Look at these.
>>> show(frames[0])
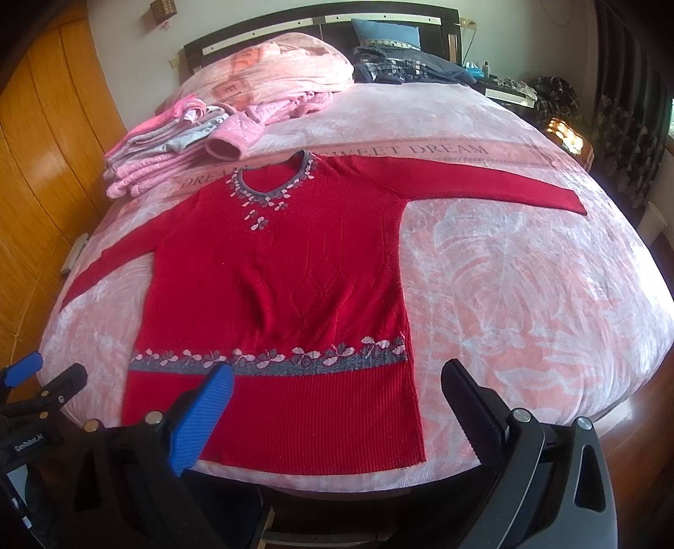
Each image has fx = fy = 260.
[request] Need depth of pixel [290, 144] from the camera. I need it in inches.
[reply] 23.6 inches
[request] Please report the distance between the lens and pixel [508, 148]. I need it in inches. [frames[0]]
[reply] 20.3 inches
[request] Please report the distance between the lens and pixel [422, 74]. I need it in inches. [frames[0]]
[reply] 38.9 inches
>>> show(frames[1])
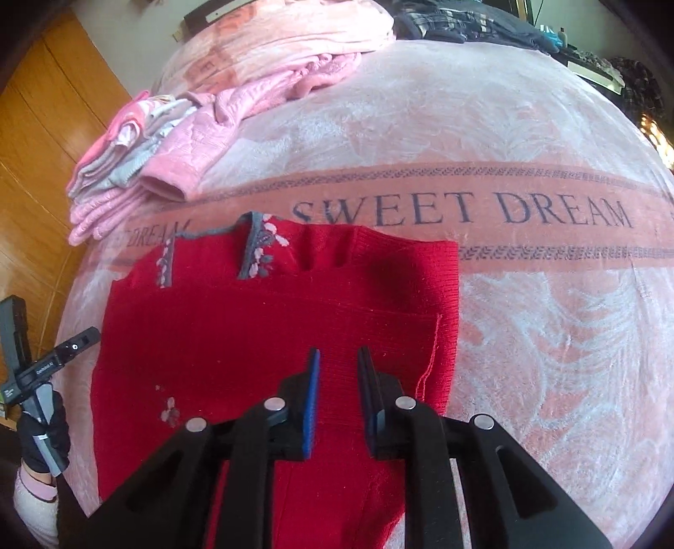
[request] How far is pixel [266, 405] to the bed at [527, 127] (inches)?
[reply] 17.1 inches
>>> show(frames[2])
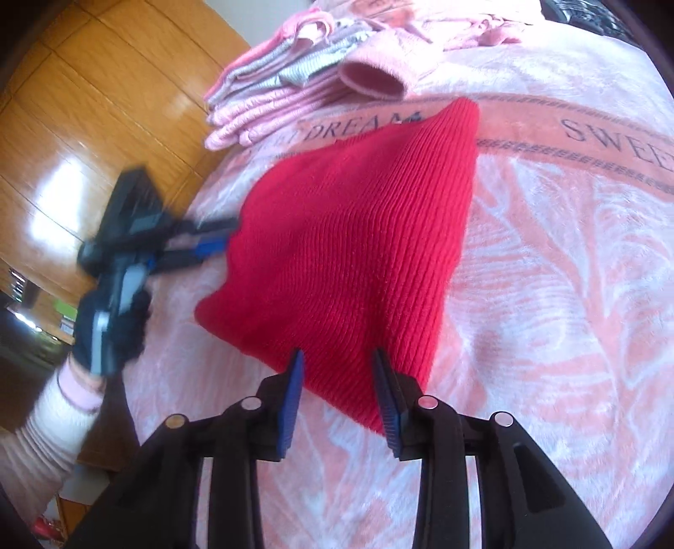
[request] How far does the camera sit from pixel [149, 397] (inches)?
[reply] 11.9 inches
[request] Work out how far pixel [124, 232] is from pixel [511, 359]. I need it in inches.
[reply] 11.2 inches
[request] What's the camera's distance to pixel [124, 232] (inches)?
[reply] 6.0 inches
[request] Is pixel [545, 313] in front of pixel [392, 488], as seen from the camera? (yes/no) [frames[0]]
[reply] No
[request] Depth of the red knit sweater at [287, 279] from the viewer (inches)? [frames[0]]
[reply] 13.3 inches
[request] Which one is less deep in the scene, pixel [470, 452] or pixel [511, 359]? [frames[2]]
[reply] Pixel [470, 452]
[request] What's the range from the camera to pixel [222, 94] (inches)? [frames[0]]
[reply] 27.9 inches
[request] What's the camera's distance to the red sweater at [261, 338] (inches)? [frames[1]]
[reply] 7.7 inches
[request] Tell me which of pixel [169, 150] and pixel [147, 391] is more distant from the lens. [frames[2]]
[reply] Pixel [169, 150]
